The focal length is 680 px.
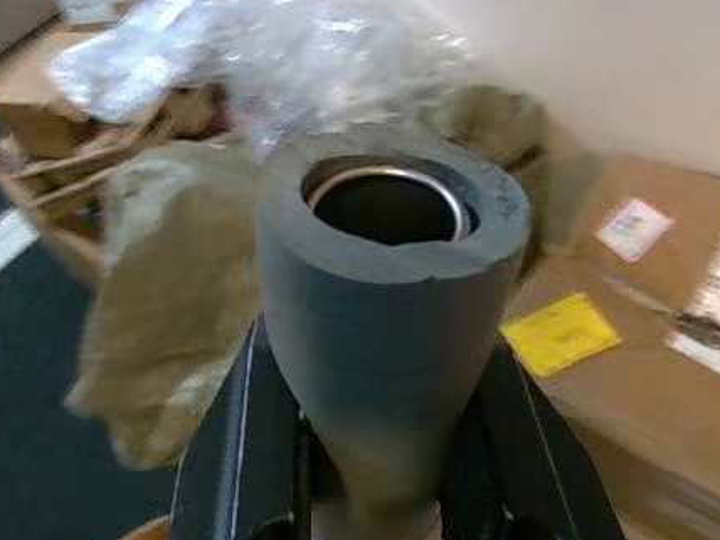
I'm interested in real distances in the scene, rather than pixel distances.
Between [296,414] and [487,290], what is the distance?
2.5cm

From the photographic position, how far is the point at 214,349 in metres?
0.72

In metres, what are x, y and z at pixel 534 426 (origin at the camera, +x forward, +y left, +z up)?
(0.076, -0.019, -0.017)

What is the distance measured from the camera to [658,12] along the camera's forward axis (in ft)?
2.02

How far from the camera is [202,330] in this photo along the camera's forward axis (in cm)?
71.0

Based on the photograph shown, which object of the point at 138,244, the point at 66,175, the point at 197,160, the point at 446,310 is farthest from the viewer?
the point at 66,175

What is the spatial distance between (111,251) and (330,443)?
63.8 centimetres

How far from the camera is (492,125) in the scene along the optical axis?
71.5cm

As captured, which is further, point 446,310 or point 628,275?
point 628,275

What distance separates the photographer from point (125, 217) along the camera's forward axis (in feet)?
2.28

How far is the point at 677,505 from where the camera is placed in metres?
0.62

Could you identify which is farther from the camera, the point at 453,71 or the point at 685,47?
the point at 453,71

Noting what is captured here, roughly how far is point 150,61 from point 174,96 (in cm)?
7.0

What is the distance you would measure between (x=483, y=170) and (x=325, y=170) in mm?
17

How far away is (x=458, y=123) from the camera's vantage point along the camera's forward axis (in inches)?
26.71

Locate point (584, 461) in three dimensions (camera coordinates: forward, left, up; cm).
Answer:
(7.4, -2.4, -2.0)

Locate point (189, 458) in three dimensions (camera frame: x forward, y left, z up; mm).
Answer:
(71, 18, -20)

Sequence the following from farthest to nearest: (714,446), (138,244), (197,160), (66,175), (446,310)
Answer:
(66,175)
(197,160)
(138,244)
(714,446)
(446,310)

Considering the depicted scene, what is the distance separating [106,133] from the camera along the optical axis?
0.95 metres

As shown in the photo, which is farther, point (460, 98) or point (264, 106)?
point (264, 106)

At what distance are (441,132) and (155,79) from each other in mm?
451

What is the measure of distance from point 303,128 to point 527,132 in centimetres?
26.1

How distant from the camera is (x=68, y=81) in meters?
0.94
